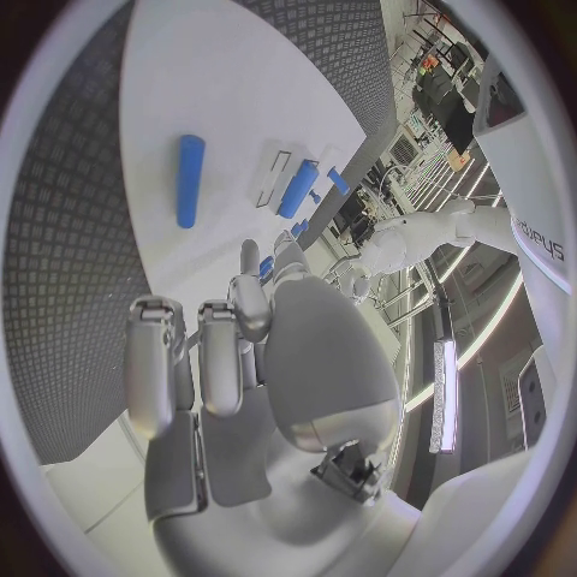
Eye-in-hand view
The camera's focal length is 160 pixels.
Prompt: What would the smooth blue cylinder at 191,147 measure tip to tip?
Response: That's around 49 mm.

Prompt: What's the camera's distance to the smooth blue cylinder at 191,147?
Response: Depth: 66 mm.

